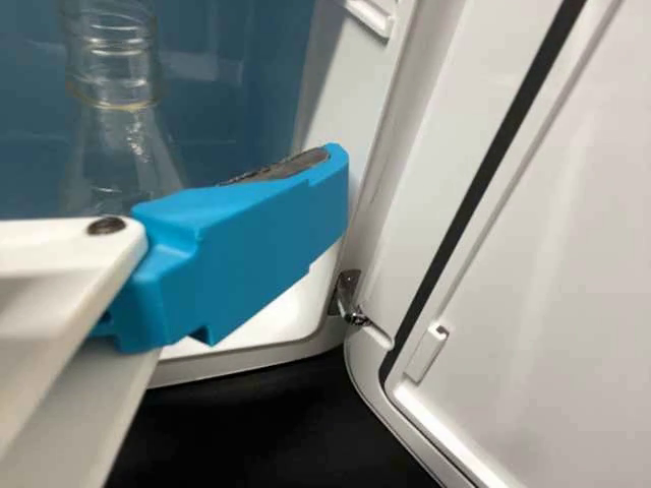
Is it the case that the surface at (296, 135) is closer to the camera than the surface at (402, 296)?
Options: No | Yes
No
Is it the case that the surface at (121, 447) is closer to the camera than the surface at (505, 54)?
Options: No | Yes
No
Is it the case that the surface at (569, 56) is closer to the camera than the surface at (417, 281)?
Options: Yes | No
Yes
how far away is the surface at (290, 293) from the camera in this shot
Options: 376 millimetres | 261 millimetres | 541 millimetres | 779 millimetres
261 millimetres
